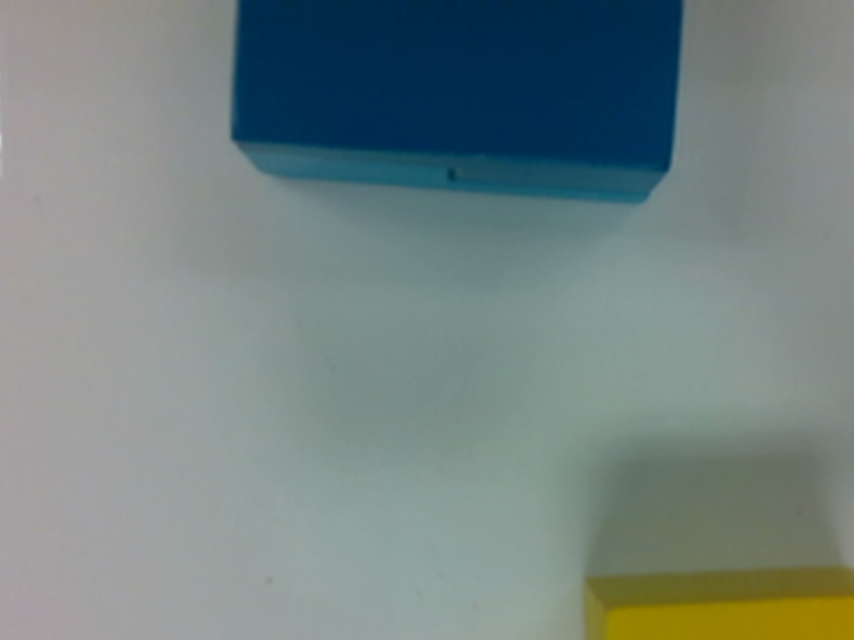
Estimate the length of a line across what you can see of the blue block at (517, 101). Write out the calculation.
Actual size: about 6.4 cm
Endpoints: (232, 101), (673, 101)
Apparent size = 673 - 232 = 441 px
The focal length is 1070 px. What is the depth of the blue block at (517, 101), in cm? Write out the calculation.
Distance = focal length * actual size / apparent size = 1070 * 6.4 / 441 = 15.5 cm
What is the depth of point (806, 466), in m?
0.187
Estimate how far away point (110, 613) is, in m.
0.183
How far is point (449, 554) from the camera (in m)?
0.185
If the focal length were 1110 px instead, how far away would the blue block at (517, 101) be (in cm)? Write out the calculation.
Distance = focal length * actual size / apparent size = 1110 * 6.4 / 441 = 16.1 cm
